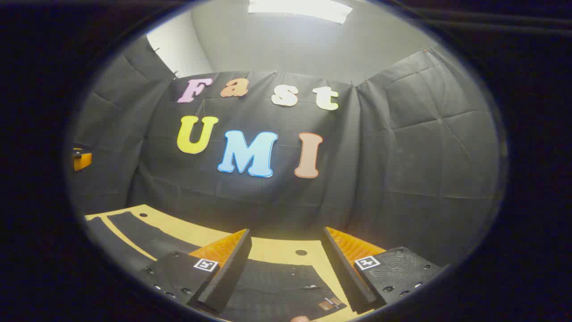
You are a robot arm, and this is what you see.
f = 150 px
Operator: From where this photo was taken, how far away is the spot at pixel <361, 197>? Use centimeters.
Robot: It's roughly 78 cm from the lens.
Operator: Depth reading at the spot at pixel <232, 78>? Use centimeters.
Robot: The camera is 93 cm from the spot at pixel <232, 78>.
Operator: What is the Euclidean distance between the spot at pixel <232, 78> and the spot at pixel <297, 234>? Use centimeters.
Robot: Just about 144 cm.
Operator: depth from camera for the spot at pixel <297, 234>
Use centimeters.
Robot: The depth is 85 cm.
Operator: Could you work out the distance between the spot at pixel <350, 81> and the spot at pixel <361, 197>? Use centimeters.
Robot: It's about 109 cm.
